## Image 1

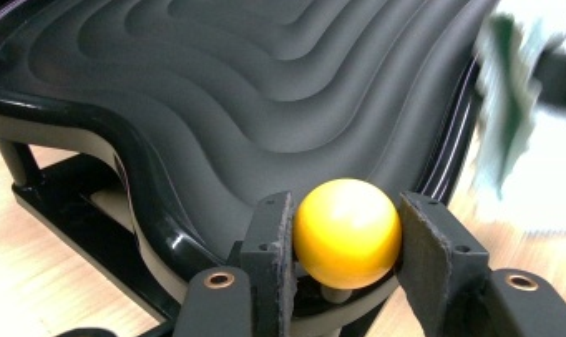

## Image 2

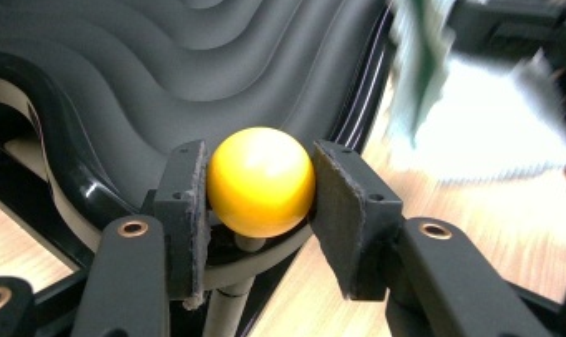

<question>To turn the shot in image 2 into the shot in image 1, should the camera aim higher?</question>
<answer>yes</answer>
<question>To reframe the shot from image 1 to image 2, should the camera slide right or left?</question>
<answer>right</answer>
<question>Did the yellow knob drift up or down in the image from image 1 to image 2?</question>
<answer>up</answer>
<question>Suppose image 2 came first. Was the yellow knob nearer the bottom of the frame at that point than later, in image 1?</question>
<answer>no</answer>
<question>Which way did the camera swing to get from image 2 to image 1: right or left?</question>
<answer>left</answer>
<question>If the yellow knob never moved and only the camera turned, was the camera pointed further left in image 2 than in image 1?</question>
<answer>no</answer>
